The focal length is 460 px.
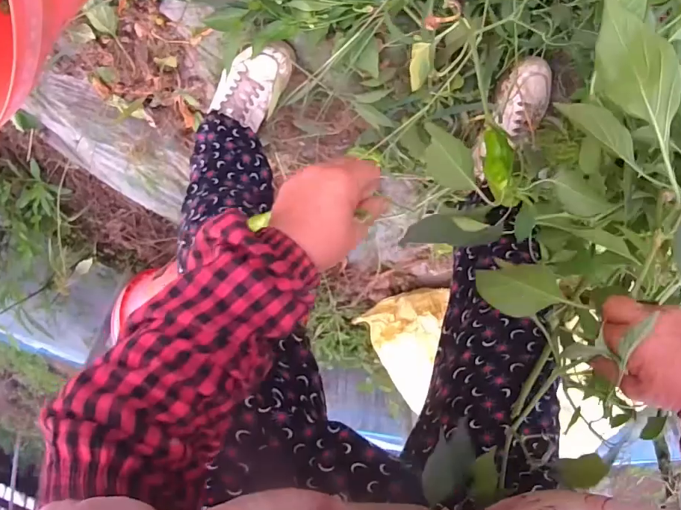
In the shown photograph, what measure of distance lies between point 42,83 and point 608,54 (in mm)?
877

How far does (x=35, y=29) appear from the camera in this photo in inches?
11.38

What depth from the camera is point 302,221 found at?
34.2cm

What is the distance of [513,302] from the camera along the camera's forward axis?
430 mm

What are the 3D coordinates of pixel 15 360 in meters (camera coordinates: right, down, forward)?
(-1.603, 0.558, 1.798)

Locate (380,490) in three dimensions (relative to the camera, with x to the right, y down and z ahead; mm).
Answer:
(28, 215, 379)

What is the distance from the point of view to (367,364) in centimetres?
125.3

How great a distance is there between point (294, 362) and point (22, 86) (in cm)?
37.8

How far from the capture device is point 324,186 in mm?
337

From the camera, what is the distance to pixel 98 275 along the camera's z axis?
108.2cm

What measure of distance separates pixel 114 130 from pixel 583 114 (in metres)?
0.768

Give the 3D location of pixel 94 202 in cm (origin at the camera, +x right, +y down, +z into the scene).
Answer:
(-55.5, -9.9, 92.3)

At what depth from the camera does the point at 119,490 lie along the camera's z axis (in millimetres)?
209

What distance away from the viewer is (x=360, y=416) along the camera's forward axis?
131.8cm

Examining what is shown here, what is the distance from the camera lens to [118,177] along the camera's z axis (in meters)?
0.813
